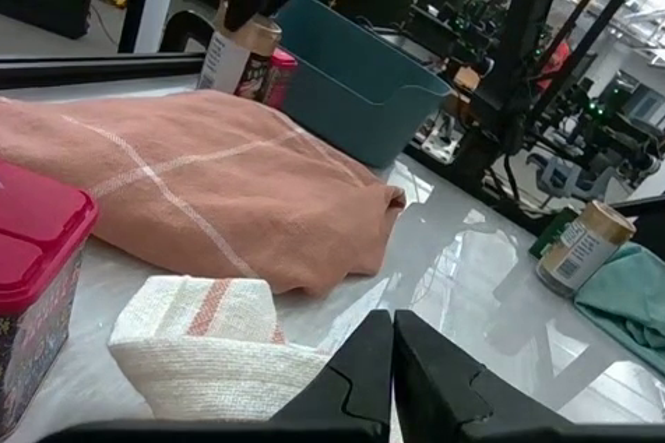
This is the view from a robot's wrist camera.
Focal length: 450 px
how far is the translucent teal plastic bin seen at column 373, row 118 away from the gripper tips
In millimeters, please.
roughly 400 mm
